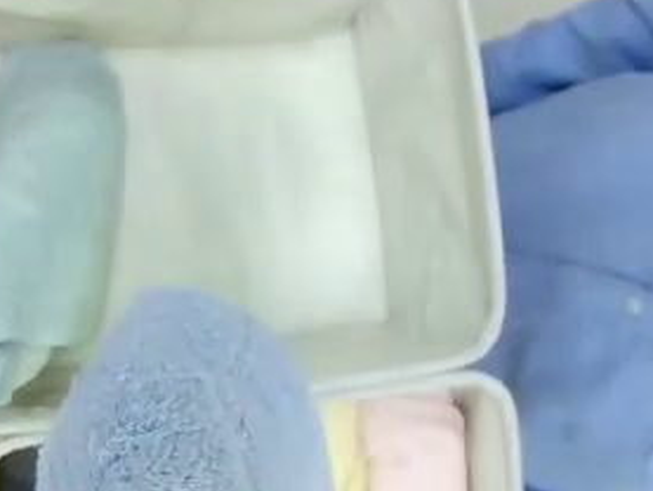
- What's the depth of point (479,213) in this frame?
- 17.8 in.
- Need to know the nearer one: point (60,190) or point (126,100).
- Point (60,190).
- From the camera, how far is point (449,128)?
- 18.7 in.
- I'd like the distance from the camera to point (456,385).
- 17.0 in.
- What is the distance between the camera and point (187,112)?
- 20.6 in.
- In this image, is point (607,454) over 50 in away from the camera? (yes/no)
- No.
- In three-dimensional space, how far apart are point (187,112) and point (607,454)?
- 13.6 in.
